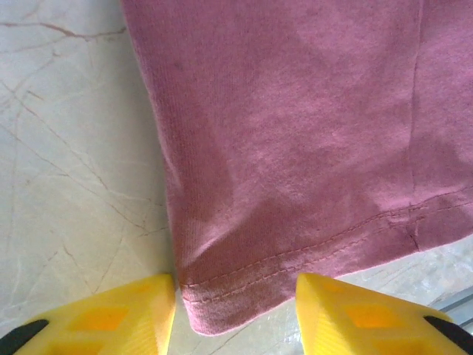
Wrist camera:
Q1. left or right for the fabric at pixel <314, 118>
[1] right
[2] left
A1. 1

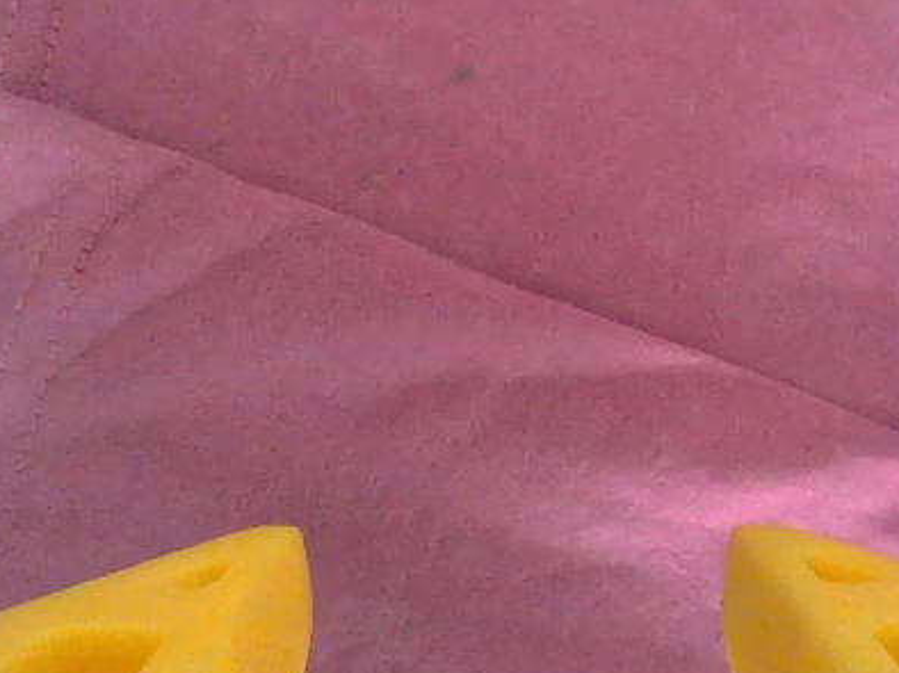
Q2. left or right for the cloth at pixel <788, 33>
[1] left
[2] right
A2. 2

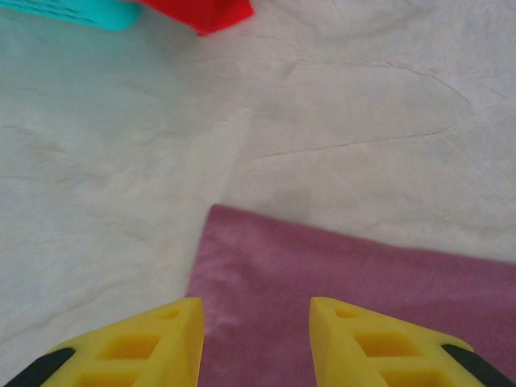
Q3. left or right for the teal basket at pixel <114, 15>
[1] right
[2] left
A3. 2

